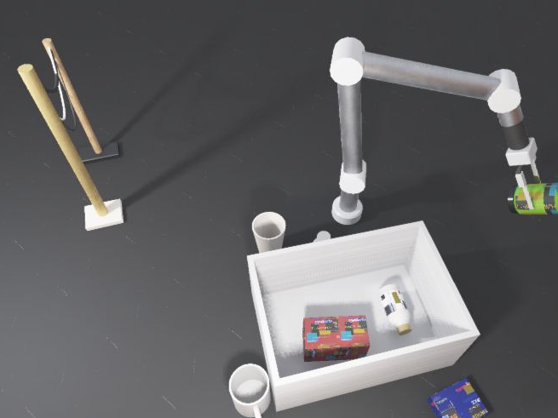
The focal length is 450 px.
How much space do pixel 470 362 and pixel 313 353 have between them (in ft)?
1.118

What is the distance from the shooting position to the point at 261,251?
1.070 metres

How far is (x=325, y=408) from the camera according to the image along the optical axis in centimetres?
89.5

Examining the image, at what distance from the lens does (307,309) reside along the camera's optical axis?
1.018m

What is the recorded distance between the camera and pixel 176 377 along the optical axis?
938 mm

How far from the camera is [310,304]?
1025 mm

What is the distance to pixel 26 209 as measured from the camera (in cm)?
120.2

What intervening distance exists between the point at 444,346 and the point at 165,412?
21.55 inches

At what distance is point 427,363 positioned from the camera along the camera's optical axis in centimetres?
87.4

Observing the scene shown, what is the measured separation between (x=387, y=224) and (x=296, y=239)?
0.790 feet

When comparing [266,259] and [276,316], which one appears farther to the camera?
[276,316]

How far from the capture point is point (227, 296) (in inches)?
41.11

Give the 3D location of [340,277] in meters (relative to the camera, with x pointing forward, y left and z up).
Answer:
(1.059, -0.145, -0.162)

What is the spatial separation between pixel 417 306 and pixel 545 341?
282mm

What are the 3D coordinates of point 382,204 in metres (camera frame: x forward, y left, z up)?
(1.197, -0.278, 0.012)

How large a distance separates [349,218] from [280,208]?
0.609 feet

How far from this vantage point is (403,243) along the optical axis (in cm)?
99.3

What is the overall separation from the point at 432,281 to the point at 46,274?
87.4 cm

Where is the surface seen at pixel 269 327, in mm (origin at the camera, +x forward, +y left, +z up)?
(995, 19, -259)
